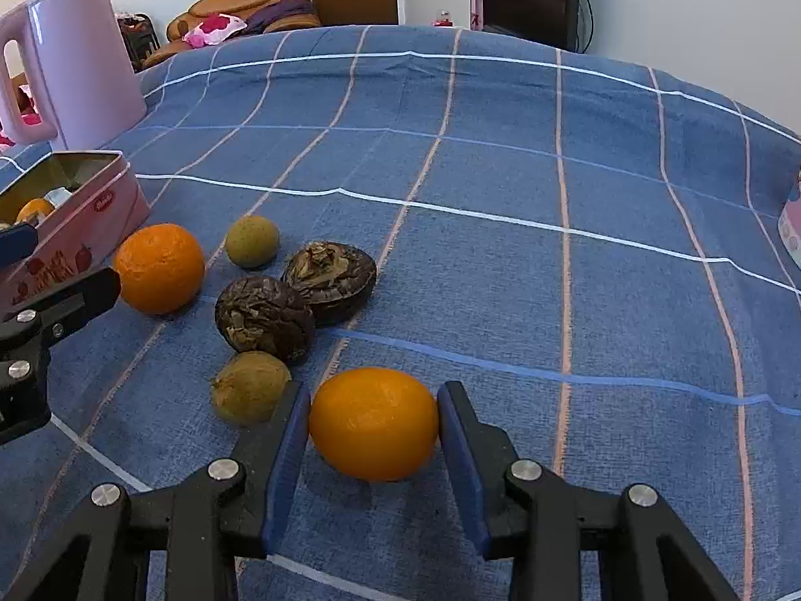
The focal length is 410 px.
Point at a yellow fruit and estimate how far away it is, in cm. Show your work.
Location: (250, 242)
Endpoints: (240, 266), (264, 218)
Span in the image = sqrt((264 - 240)^2 + (266 - 218)^2) = 54 px
Physical span: about 2.6 cm
Depth = focal length * physical span / span in the image = 410 * 2.6 / 54 = 19.7 cm
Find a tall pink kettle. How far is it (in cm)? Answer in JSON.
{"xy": [89, 70], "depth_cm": 32.0}
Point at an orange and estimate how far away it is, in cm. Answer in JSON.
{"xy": [374, 420], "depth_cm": 10.5}
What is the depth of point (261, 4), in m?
2.889
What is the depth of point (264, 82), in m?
0.354
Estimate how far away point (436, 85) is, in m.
0.300
